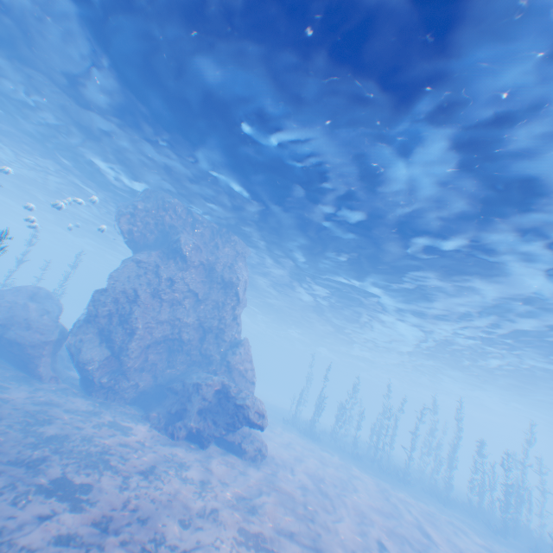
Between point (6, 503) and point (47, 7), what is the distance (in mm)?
14603

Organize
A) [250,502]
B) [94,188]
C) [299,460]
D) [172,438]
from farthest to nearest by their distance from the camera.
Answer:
[94,188] > [299,460] > [172,438] > [250,502]

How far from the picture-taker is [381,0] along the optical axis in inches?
242

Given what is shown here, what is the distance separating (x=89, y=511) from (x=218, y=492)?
4.56 metres

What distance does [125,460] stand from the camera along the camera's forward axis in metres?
9.62

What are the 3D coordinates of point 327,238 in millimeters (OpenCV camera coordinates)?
(3019, -2297, 16516)

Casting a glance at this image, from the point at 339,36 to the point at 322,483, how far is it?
1961cm

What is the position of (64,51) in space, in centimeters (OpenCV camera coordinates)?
(-836, -887, 1089)

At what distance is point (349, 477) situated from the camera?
18.9 meters

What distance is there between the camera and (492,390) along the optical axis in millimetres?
36562

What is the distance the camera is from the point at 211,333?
724 inches

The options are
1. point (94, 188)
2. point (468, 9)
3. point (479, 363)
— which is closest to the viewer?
point (468, 9)

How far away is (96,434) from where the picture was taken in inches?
418

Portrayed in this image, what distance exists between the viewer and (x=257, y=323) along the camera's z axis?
64125 millimetres

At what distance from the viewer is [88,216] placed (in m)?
32.6

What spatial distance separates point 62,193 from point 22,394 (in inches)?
945

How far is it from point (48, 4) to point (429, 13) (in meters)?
12.0

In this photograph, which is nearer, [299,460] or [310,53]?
[310,53]

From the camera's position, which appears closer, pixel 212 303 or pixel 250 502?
pixel 250 502

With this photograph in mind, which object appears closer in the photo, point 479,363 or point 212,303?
point 212,303

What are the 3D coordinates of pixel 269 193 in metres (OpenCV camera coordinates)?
(-0.39, -4.35, 14.58)

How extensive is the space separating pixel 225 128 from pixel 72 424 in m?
13.2

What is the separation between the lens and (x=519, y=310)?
1588 cm
